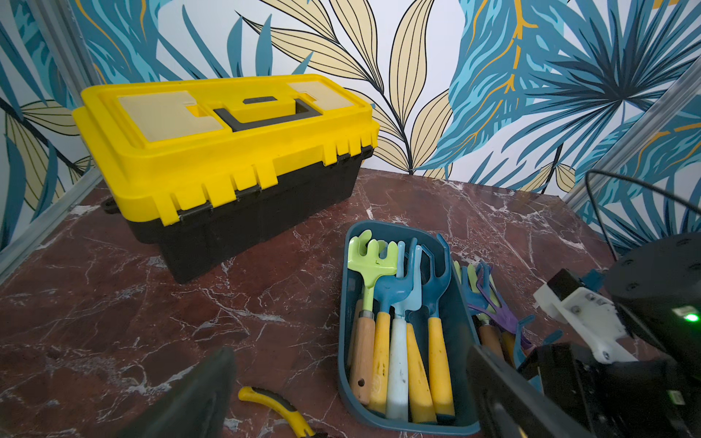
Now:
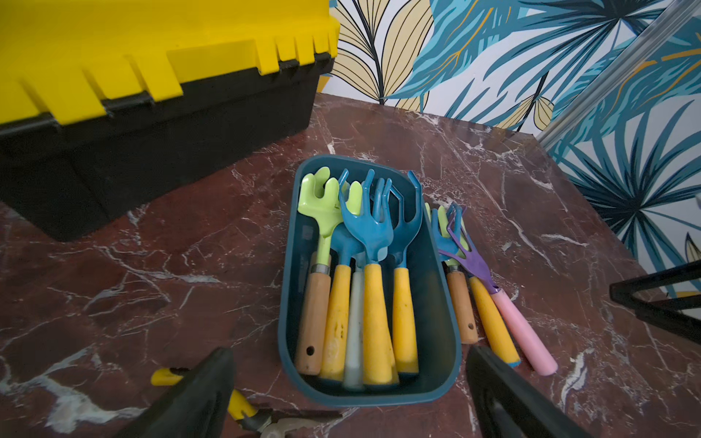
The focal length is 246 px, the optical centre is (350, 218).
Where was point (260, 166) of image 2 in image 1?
[314, 228]
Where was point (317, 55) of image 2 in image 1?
[362, 148]
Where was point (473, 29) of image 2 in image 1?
[487, 116]
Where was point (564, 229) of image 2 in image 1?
[599, 289]
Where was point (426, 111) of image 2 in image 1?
[451, 178]
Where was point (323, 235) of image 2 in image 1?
[367, 287]
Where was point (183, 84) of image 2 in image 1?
[278, 177]
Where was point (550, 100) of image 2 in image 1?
[570, 166]
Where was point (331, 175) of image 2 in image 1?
[372, 237]
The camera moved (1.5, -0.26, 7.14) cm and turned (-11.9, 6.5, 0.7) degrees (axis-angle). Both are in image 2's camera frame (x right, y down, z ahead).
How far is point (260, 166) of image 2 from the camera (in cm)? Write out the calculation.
Same point in image 1: (314, 228)
Lens distortion: small
With the camera's turn undone = (314, 228) rotated by (11.9, -6.5, -0.7) degrees = (284, 177)
Parallax in x = 284 - 260 = 24 px
Pixels from centre = 284 - 350 = -66 px
Depth = (focal length × move right - pixels from centre × move ahead) / parallax = (246 × 1.5 - (-66) × 7.14) / 24 = (369 - (-471.24)) / 24 = 840.24 / 24 = 35.0 cm
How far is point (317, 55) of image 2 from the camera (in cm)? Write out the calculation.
Same point in image 1: (362, 148)
Lens distortion: small, but non-square pixels can throw off triangulation
Estimated depth ≈ 29.4 cm
